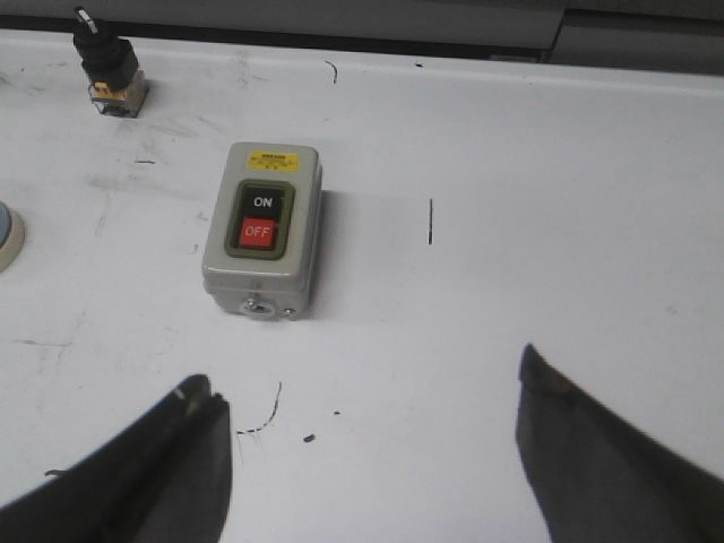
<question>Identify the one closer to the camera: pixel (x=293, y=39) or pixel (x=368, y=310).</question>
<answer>pixel (x=368, y=310)</answer>
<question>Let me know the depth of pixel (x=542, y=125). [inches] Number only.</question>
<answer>16.7</answer>
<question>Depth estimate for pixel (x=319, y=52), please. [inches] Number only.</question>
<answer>18.2</answer>
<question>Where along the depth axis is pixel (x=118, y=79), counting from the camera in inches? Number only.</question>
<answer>15.6</answer>
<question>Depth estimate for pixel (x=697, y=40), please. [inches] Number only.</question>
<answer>17.2</answer>
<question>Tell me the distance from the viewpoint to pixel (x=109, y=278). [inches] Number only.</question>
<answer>13.8</answer>
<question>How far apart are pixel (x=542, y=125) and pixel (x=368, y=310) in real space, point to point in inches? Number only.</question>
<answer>8.1</answer>
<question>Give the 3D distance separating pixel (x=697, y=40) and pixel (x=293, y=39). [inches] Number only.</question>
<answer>12.6</answer>
